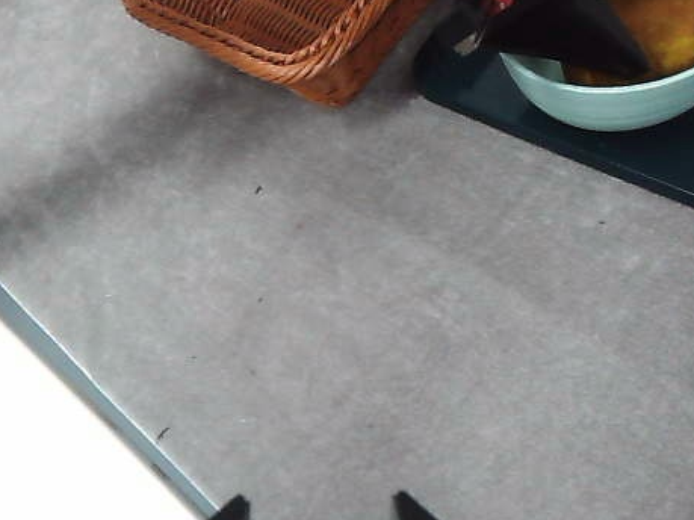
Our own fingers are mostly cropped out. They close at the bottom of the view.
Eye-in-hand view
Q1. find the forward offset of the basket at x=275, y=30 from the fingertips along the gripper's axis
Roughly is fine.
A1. About 39 cm

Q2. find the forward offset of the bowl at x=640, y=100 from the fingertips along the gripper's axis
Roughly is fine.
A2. About 20 cm

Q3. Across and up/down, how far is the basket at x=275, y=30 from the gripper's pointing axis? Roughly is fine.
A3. 3 cm to the left; 11 cm up

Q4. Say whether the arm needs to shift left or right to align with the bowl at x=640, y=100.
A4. Right

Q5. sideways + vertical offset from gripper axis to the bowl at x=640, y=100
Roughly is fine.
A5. 14 cm to the right; 7 cm up

